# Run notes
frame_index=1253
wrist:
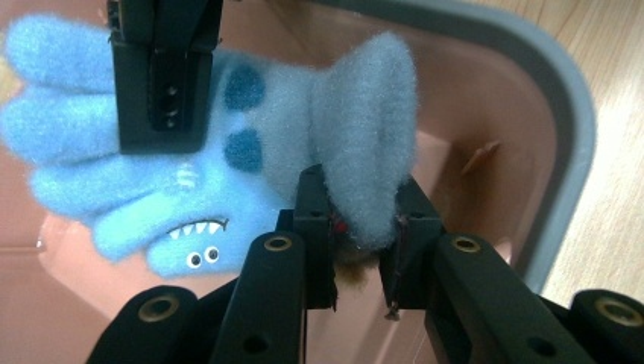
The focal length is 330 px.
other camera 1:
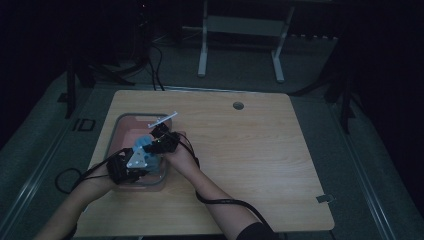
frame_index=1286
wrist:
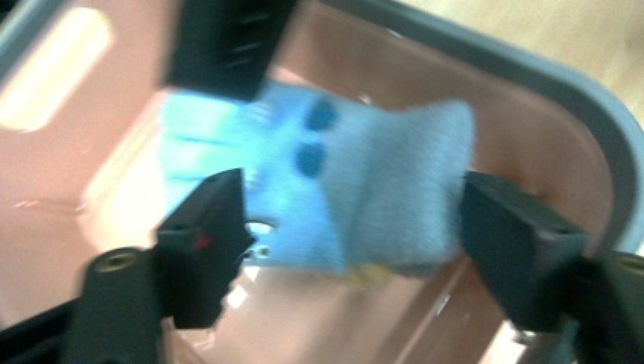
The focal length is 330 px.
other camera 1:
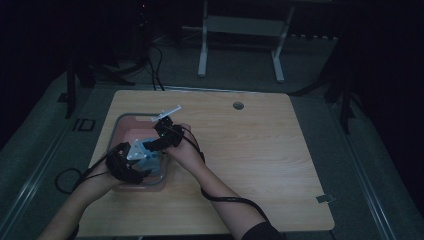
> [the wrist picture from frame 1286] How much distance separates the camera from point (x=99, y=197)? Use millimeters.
234 millimeters.
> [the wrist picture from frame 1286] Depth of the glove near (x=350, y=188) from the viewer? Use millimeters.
124 millimeters.
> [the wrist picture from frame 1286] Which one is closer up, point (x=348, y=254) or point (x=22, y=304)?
Point (x=348, y=254).
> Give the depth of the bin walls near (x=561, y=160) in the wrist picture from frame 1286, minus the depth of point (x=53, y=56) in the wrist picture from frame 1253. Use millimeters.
24 millimeters.
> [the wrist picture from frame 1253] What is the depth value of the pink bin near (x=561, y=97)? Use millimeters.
83 millimeters.
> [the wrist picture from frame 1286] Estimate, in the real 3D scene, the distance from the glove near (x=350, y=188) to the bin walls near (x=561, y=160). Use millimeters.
74 millimeters.
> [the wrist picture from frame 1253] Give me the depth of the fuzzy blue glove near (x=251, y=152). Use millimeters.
95 millimeters.
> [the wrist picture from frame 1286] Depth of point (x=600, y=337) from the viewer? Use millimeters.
58 millimeters.
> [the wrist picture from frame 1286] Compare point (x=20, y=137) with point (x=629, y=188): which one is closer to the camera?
Point (x=629, y=188).
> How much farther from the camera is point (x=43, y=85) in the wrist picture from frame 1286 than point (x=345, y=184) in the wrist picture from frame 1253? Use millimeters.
108 millimeters.
